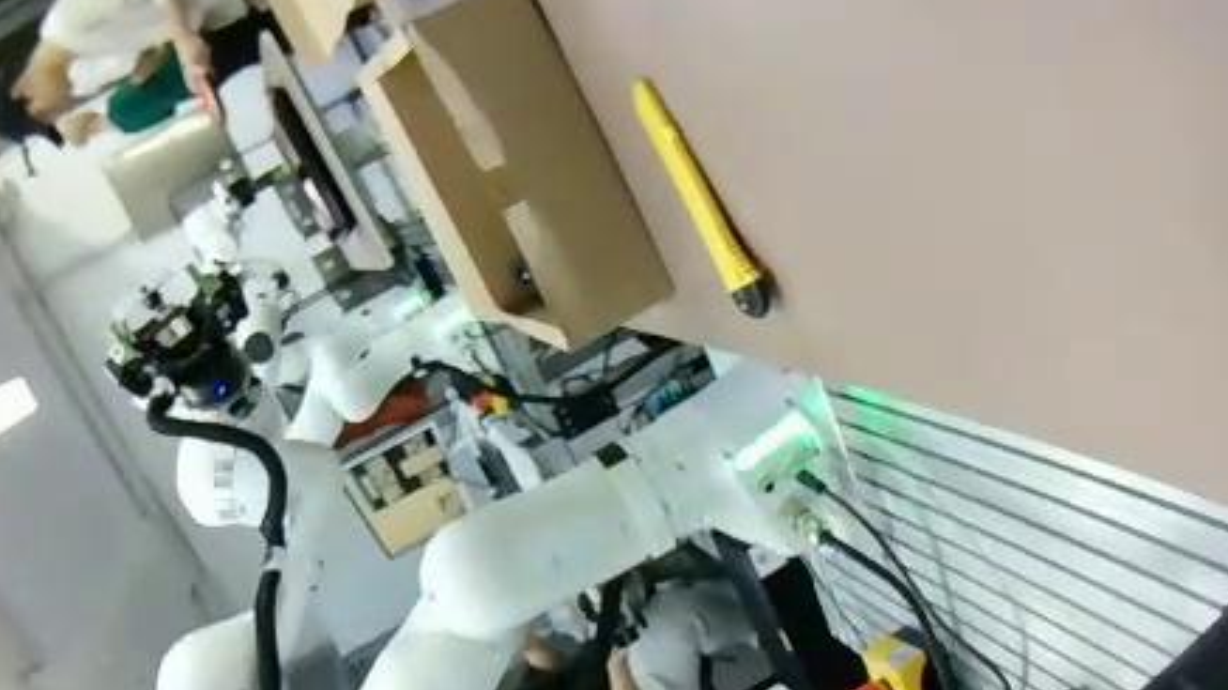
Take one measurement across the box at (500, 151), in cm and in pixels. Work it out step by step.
Actual span ≈ 23.4 cm
Opposite edges: (432, 15), (592, 335)
Apparent span = √((592 - 432)² + (335 - 15)²) = 358 px
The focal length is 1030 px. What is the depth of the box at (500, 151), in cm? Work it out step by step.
Distance = focal length · actual span / apparent span = 1030 · 23.4 / 358 = 67.3 cm
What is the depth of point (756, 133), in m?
0.455
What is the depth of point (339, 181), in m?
2.232
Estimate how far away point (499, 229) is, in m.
0.822
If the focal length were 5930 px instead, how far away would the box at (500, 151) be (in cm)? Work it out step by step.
Distance = focal length · actual span / apparent span = 5930 · 23.4 / 358 = 387.6 cm
